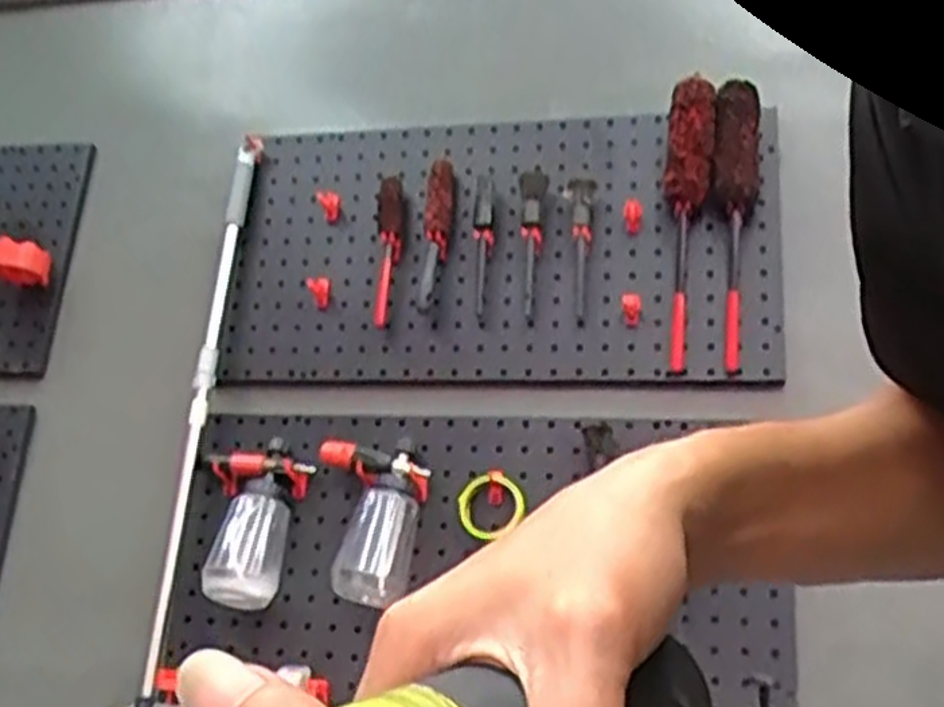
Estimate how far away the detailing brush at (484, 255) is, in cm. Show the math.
Edges: (483, 176), (482, 324)
Real size across the line of sight ≈ 22.6 cm
Size in pixels = sqrt((483 - 482)^2 + (324 - 176)^2) = 148 px
Focal length ≈ 980 px
Distance from the camera = focal length * real size / size in pixels = 980 * 22.6 / 148 = 149.6 cm
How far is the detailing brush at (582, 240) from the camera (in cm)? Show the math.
Edges: (588, 178), (577, 324)
Real size across the line of sight ≈ 21.9 cm
Size in pixels = sqrt((588 - 577)^2 + (324 - 178)^2) = 146 px
Distance from the camera = focal length * real size / size in pixels = 980 * 21.9 / 146 = 147.0 cm
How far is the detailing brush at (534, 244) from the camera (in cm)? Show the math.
Edges: (531, 170), (531, 323)
Real size across the line of sight ≈ 23.2 cm
Size in pixels = 323 - 170 = 153 px
Distance from the camera = focal length * real size / size in pixels = 980 * 23.2 / 153 = 148.6 cm
